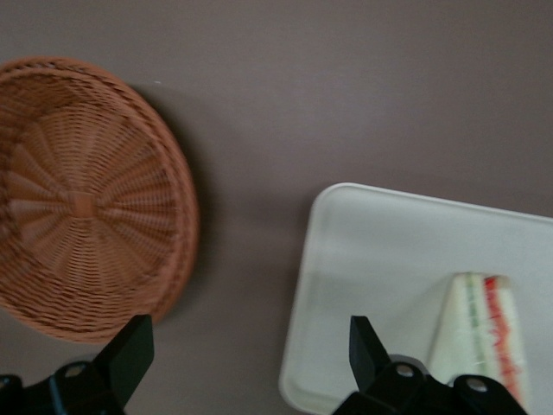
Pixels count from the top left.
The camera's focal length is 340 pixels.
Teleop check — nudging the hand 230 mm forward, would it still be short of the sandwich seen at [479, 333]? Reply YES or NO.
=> NO
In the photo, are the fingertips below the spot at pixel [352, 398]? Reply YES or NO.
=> NO.
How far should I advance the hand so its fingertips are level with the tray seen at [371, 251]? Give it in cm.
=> Counting only the direction the gripper points, the tray seen at [371, 251] is ahead of the jaw tips by 17.9 cm.
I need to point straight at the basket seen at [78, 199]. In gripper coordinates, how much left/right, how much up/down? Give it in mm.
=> The in-plane displacement from the gripper axis to the basket seen at [78, 199] amounts to 213 mm to the left and 31 mm up.
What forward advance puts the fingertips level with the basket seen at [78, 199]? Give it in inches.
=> Projected onto the approach axis, the distance from the fingertips to the basket seen at [78, 199] comes to 8.7 in.
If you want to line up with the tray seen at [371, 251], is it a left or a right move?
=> To line up with the tray seen at [371, 251], the gripper must shift right.
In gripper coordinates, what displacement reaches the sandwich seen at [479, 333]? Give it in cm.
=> The hand-frame displacement from the fingertips to the sandwich seen at [479, 333] is 19.9 cm to the right, 8.3 cm down and 13.2 cm forward.
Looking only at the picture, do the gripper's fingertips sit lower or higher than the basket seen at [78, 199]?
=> The gripper's fingertips are lower in the picture.
